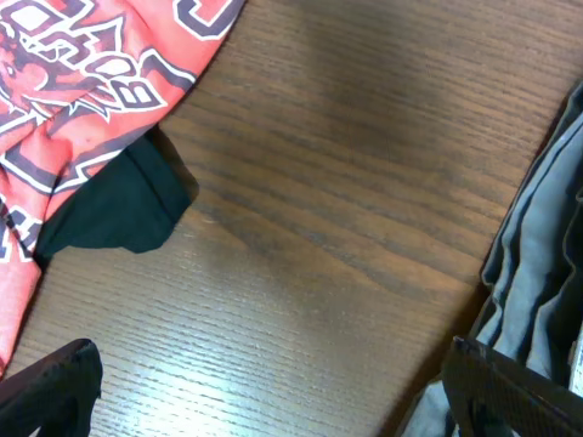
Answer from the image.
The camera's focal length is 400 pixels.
<question>distance left right from fingers to the red T-shirt at (30, 83)? (in centimetres) Use signs: + is left.</question>
<answer>11.8</answer>
<question>I need the approach-axis distance from the fingertips to the red T-shirt at (30, 83). (in centimetres)</question>
<answer>13.1</answer>
<question>To point directly at the red T-shirt at (30, 83), which way does the arm need to shift in the wrist camera view, upward or downward?</question>
<answer>up</answer>
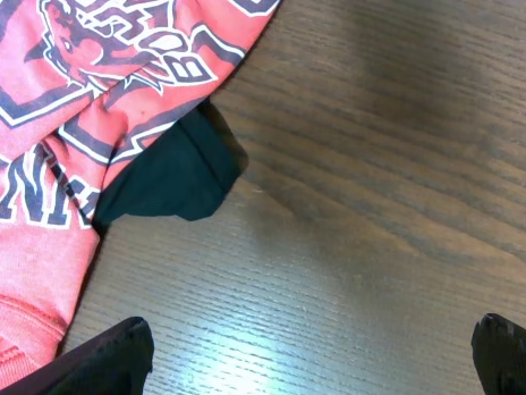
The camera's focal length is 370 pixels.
<question>distance left right from fingers to the red T-shirt at (79, 73)? (in centimetres) Count left as positive.</question>
<answer>11.8</answer>
<question>I need the approach-axis distance from the fingertips to the red T-shirt at (79, 73). (in centimetres)</question>
<answer>12.5</answer>
<question>To point directly at the red T-shirt at (79, 73), which way does the arm need to shift in the wrist camera view, upward or downward?</question>
<answer>up</answer>
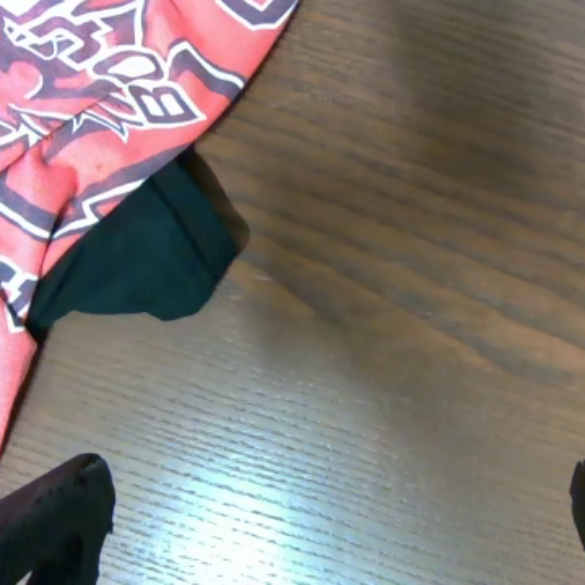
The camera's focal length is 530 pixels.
<question>distance left right from fingers to the red T-shirt at (8, 106)? (in centimetres) Positive means left.</question>
<answer>11.9</answer>
<question>I need the approach-axis distance from the fingertips to the red T-shirt at (8, 106). (in centimetres)</question>
<answer>12.6</answer>
<question>To point directly at the red T-shirt at (8, 106), which way does the arm need to shift in the wrist camera view, upward or downward?</question>
<answer>up</answer>
